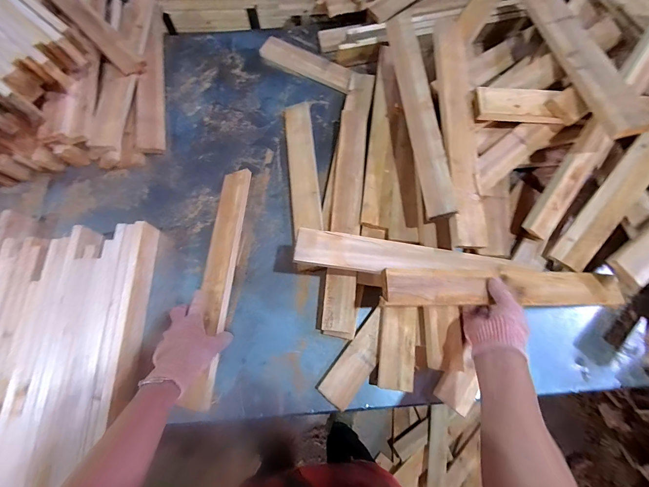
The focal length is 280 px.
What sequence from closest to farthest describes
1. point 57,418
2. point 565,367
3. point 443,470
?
point 57,418
point 565,367
point 443,470

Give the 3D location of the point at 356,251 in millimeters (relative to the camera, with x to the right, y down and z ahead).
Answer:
(56, 14, 492)

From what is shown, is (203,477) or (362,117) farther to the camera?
(203,477)

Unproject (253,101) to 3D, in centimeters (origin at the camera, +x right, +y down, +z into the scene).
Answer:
(-18.6, -37.4, 75.2)

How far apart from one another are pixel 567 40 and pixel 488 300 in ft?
1.85

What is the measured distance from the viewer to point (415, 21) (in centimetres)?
68.6

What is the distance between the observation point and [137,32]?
29.77 inches

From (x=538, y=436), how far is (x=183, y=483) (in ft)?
4.48

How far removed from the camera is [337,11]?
77.0 cm

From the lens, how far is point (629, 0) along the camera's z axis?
60.2 centimetres

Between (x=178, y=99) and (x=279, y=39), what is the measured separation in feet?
1.08

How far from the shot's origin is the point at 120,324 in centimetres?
52.5

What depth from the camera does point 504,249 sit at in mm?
580

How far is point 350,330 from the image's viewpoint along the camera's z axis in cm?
53.8

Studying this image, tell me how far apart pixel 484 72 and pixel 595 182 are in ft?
1.13

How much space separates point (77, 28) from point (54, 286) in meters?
0.65

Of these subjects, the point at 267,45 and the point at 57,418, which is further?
the point at 267,45

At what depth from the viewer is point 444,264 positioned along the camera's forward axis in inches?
19.76

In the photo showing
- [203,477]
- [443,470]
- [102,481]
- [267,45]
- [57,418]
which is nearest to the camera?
[102,481]

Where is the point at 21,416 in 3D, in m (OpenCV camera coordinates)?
(-0.520, 0.297, 0.489)

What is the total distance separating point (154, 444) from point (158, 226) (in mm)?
442

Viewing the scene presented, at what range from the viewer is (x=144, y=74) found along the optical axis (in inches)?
29.14

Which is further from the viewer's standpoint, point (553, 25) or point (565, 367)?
point (553, 25)
